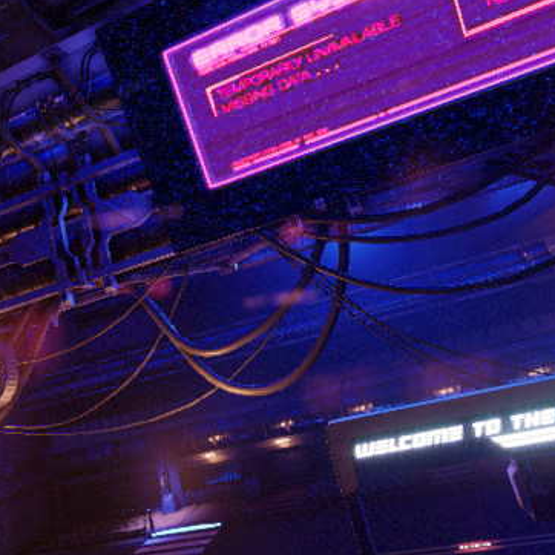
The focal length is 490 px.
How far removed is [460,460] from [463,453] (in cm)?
276

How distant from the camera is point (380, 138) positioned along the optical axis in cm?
840

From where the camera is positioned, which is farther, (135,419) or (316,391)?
(135,419)

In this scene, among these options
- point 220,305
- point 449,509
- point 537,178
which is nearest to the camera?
point 537,178

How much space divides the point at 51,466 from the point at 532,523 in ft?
98.0

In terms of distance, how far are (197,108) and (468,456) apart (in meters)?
27.0

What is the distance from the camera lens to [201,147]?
875cm

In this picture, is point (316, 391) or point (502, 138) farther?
point (316, 391)

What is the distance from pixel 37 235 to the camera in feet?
32.9

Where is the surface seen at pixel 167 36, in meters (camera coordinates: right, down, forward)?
(-1.97, -4.28, 8.37)

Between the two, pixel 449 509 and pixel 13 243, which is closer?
pixel 13 243

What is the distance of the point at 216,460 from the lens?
32.0 meters

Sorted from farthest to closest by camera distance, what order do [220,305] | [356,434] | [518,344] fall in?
1. [220,305]
2. [518,344]
3. [356,434]

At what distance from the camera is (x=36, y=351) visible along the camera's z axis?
35.8 ft

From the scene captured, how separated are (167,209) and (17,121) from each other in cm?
442

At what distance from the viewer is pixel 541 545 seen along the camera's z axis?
1850cm

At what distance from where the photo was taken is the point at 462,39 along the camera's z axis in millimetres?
7953

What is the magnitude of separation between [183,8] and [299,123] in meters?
2.86

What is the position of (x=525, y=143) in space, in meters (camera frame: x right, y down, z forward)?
(4.29, -2.39, 9.22)

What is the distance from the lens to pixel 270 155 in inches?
341

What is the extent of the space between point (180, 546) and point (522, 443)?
23670 millimetres

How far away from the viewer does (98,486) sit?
33847mm

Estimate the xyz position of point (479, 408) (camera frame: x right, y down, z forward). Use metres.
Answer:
(2.66, 1.76, 7.09)
